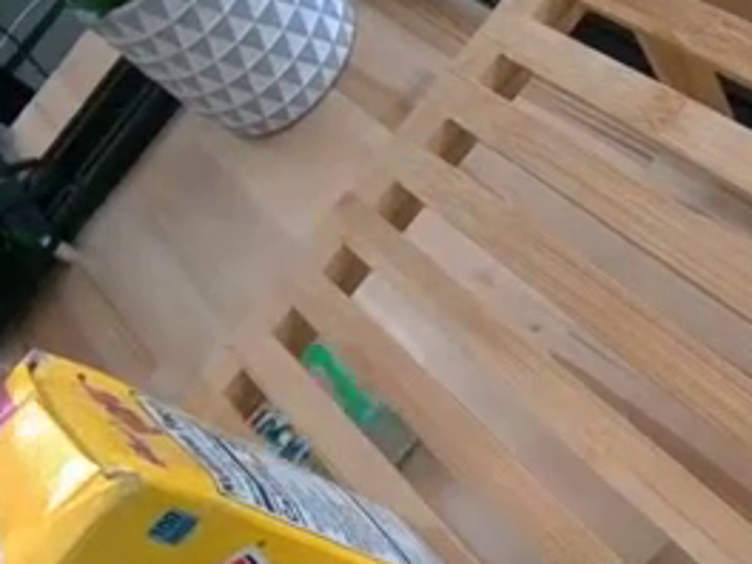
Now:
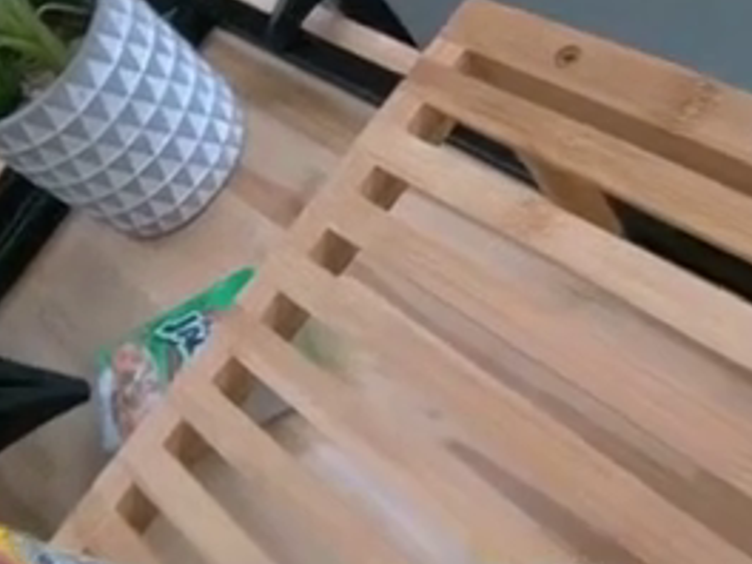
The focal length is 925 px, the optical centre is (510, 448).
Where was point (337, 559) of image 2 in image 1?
[443, 452]
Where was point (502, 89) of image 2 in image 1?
out of view
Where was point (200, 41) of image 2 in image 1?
out of view
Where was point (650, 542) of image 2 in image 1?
out of view
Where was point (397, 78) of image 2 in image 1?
out of view
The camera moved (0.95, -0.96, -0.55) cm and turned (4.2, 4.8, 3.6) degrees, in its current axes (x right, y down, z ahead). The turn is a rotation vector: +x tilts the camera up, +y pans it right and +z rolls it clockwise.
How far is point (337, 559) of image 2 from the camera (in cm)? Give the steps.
Same point in image 1: (443, 452)
Lens distortion: small
With the camera's turn undone = (443, 452) rotated by (-4.2, -4.8, -3.6) degrees = (367, 527)
Disparity in y = 527 - 559 = -32 px
Pixels from centre = 527 - 448 = 79 px
Depth = (focal length * move down - pixels from centre * move ahead) / disparity = (925 * (-0.96) - 79 * (-0.55)) / (-32) = (-888 - (-43.45)) / (-32) = -844.55 / (-32) = 26.4 cm
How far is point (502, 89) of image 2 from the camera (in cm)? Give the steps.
Same point in image 1: out of view, so can't triangulate
Estimated depth ≈ 31.0 cm
